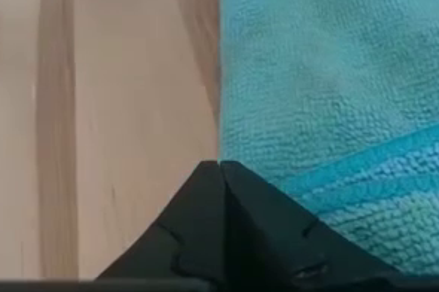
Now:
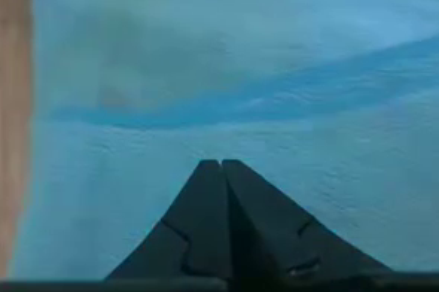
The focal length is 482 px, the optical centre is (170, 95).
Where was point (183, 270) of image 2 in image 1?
on the gripper
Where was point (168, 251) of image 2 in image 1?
on the gripper
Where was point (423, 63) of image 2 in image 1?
out of view
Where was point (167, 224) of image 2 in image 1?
on the gripper
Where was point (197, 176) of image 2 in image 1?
on the gripper
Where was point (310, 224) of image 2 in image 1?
on the gripper
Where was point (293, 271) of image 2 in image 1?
on the gripper
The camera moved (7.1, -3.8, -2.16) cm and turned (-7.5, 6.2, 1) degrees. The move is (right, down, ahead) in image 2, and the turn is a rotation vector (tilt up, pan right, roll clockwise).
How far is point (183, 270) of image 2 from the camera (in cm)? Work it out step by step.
In image 1: it moves with the camera, so can't triangulate
Estimated depth ~ 5.9 cm
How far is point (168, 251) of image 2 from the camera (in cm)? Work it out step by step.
In image 1: it moves with the camera, so can't triangulate
Estimated depth ~ 6.4 cm
